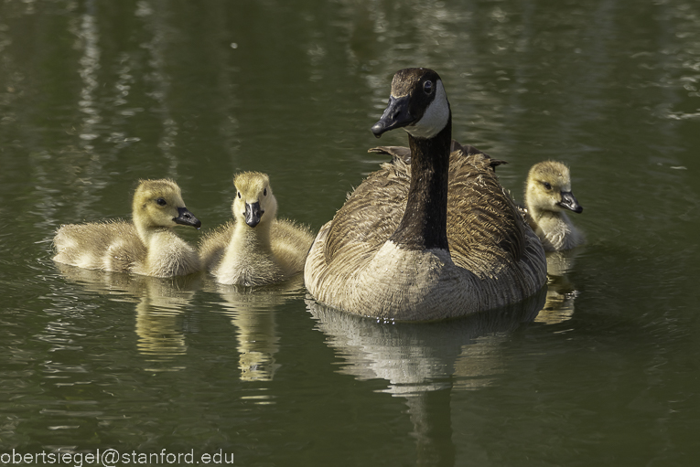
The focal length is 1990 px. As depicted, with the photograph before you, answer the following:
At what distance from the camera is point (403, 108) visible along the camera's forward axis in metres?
15.6

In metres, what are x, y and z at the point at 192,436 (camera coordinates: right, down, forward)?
(-1.05, 1.36, 13.30)

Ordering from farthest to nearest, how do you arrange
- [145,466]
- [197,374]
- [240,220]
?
1. [240,220]
2. [197,374]
3. [145,466]

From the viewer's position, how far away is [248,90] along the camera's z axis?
108ft

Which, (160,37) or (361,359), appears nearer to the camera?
(361,359)

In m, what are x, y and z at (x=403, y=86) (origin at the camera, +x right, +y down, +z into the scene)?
(0.43, -1.17, 15.76)

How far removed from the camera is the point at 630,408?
45.9 feet

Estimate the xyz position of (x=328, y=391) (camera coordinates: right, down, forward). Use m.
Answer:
(-0.16, 1.16, 14.54)

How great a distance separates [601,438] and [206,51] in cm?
2503

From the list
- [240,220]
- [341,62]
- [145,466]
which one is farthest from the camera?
[341,62]

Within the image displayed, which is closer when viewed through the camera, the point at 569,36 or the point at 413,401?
the point at 413,401

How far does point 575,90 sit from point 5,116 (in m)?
9.04

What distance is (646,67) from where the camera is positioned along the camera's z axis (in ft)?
112

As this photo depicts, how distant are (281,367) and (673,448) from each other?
3.78 metres

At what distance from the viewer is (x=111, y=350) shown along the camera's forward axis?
16218 mm

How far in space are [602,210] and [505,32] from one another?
1689 centimetres

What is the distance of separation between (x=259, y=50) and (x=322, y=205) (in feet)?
48.1

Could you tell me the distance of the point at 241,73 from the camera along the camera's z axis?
34.7 metres

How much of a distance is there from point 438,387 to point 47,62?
22.0 m

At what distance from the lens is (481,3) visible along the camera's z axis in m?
44.2

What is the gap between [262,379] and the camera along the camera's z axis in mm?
15094

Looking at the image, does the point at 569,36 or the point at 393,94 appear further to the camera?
the point at 569,36

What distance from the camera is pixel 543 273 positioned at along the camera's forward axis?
19.6 meters
